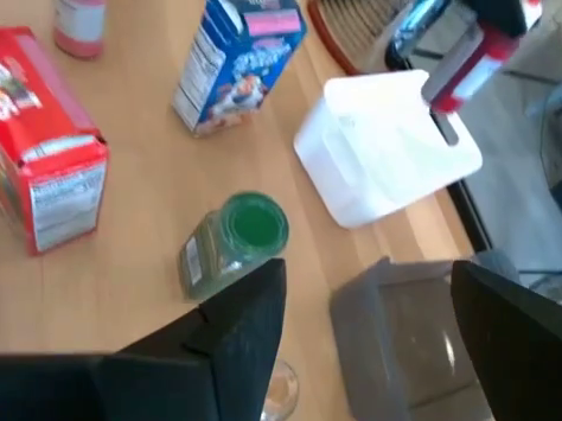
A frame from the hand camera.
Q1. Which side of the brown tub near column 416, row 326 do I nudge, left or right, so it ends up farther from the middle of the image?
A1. Left

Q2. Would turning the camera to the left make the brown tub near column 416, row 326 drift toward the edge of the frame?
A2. Yes

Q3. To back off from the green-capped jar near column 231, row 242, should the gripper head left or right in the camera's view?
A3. Right

